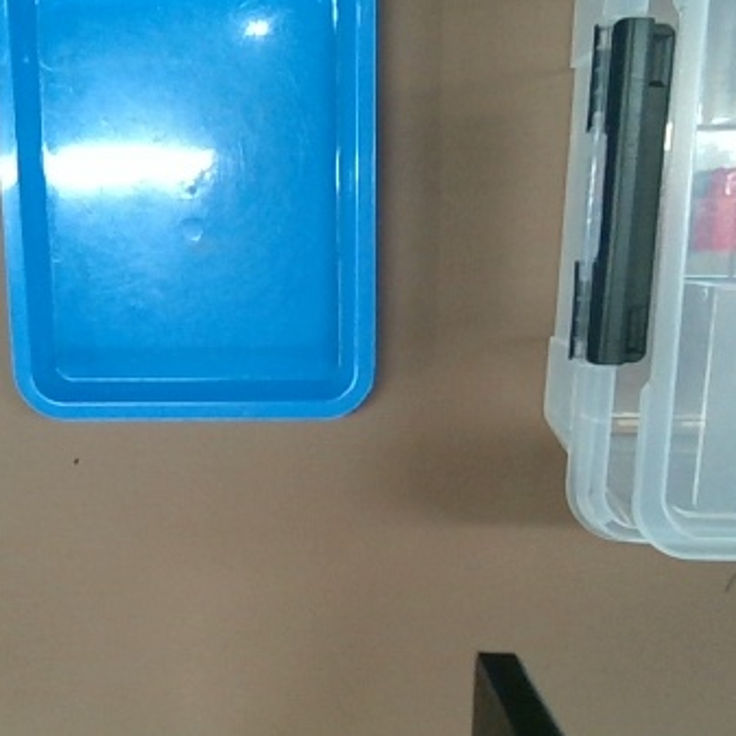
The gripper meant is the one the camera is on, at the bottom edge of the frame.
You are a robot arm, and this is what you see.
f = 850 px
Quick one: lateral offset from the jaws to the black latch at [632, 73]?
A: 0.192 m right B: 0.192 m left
A: 0.192 m right
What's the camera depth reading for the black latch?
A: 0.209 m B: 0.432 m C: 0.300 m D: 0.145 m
B: 0.432 m
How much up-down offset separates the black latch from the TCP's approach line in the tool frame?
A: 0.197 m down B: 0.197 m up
B: 0.197 m up
